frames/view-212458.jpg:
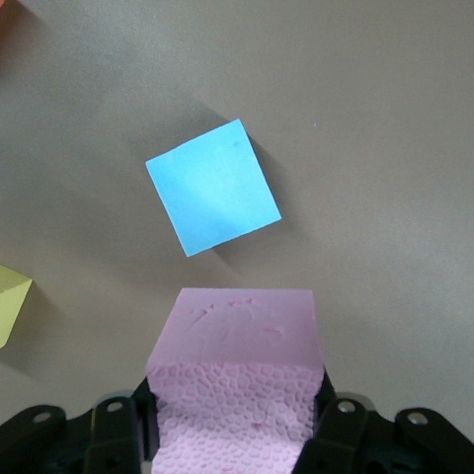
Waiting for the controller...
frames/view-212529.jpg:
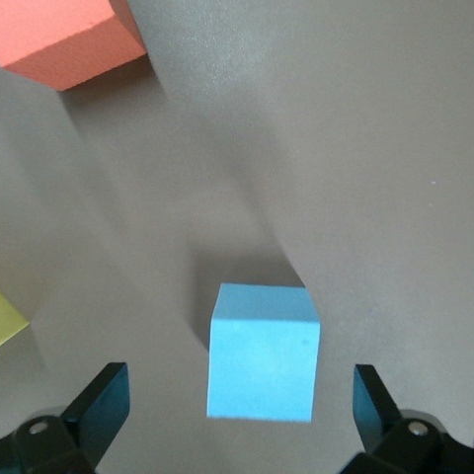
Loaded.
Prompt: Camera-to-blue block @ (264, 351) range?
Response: About 0.212 m

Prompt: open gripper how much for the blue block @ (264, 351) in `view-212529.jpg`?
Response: About 0.060 m

